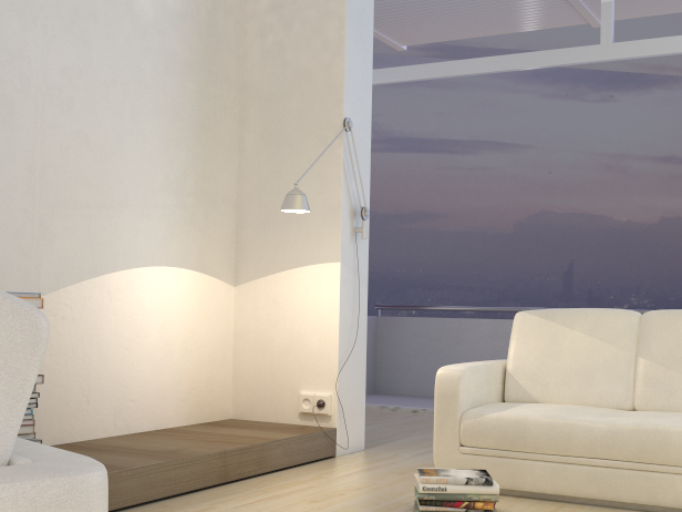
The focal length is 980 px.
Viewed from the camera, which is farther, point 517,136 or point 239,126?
point 517,136

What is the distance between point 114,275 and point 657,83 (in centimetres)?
995

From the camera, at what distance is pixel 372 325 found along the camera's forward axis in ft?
30.8

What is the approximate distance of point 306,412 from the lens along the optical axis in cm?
551

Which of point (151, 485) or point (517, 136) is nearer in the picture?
point (151, 485)

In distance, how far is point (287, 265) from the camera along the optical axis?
5.65 meters

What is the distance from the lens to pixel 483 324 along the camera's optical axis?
8.96 meters

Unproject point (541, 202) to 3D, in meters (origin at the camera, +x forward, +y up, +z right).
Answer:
(12.58, 0.68, 2.56)

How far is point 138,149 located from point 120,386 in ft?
3.99

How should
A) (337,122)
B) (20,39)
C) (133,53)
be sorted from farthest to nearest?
(337,122), (133,53), (20,39)

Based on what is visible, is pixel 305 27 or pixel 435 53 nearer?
pixel 305 27

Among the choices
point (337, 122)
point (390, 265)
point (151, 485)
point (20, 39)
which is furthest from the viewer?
point (390, 265)

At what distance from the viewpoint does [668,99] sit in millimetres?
13019

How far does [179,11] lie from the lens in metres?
5.38

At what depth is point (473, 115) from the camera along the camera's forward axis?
12.5 meters

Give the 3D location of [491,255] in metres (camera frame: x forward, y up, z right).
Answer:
(12.41, 0.00, 1.89)

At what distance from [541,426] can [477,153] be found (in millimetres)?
8421

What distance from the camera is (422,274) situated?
481 inches

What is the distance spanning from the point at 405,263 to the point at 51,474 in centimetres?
1090

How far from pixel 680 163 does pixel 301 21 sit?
868 cm

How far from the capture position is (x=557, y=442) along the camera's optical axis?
4271 mm

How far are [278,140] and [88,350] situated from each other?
68.8 inches

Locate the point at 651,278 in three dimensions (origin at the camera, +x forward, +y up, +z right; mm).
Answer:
(12845, -299, 4041)
